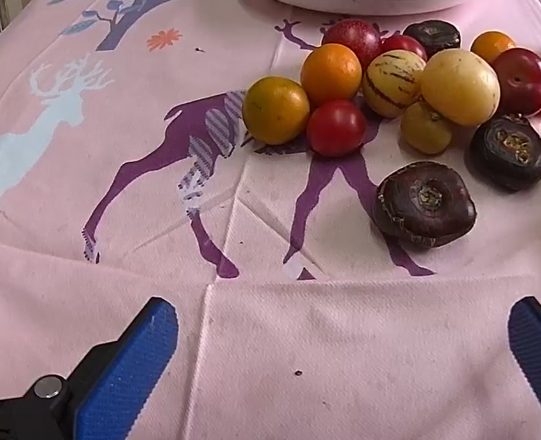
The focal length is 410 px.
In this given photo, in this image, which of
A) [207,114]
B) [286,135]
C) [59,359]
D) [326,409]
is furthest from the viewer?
[207,114]

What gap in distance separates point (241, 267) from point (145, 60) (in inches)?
8.27

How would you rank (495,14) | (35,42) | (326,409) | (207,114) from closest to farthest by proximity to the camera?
(326,409) → (207,114) → (495,14) → (35,42)

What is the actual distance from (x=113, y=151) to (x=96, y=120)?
4.2cm

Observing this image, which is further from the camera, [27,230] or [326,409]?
[27,230]

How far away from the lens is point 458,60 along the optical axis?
0.563 ft

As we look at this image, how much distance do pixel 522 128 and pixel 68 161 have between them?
0.276 meters

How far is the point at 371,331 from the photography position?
0.154 m

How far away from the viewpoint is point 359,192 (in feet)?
0.648

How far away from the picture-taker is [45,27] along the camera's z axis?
0.393 m

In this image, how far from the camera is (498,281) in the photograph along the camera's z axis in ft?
0.501

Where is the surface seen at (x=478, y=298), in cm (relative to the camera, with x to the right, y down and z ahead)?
(8.5, 3.5, 15.2)

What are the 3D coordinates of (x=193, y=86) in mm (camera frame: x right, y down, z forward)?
(-56, -92, 271)

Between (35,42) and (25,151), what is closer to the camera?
(25,151)

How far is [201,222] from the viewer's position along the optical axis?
20.1 cm

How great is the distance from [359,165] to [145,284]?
12.3 cm

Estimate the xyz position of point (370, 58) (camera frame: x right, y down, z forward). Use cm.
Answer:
(5.9, -9.8, 22.7)

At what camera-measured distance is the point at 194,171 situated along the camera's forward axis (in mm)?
224

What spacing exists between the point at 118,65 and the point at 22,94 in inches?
3.97

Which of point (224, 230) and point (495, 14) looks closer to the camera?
point (224, 230)

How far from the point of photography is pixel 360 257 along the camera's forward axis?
0.176 m

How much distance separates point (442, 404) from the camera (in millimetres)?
131
